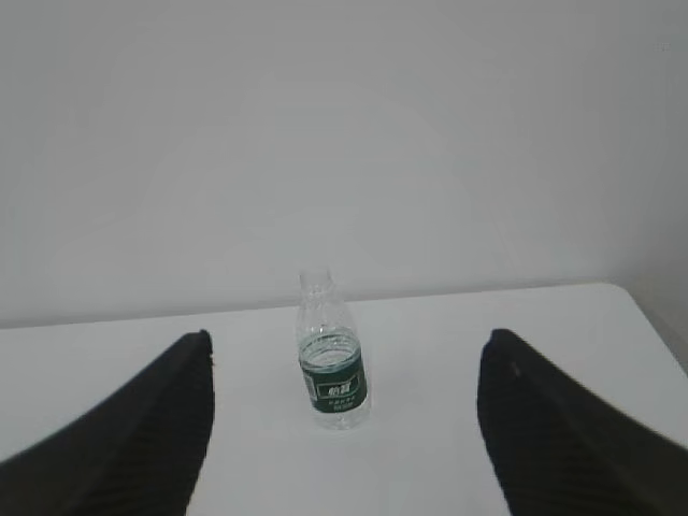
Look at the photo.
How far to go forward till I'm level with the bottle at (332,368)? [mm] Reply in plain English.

Roughly 308 mm.

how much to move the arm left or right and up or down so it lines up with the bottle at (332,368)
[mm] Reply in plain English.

4 mm left and 248 mm down should do it.

